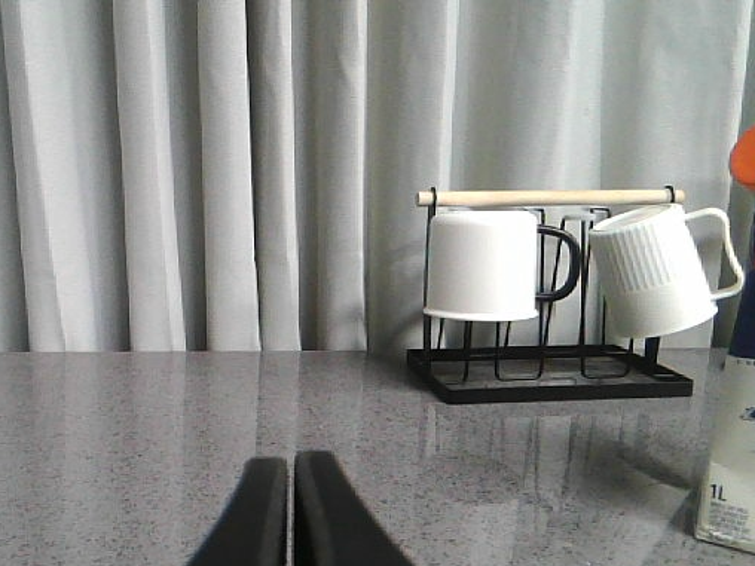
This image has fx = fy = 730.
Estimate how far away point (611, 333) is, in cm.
74.2
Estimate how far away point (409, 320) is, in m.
0.798
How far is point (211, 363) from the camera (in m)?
0.743
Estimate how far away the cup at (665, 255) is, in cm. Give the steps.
Physical size ≈ 10.6 cm
Edges: (653, 206), (683, 329)
Apparent size = √((683 - 653)² + (329 - 206)²) = 127 px
Distance from the camera = focal length × physical size / apparent size = 730 × 10.6 / 127 = 60.9 cm
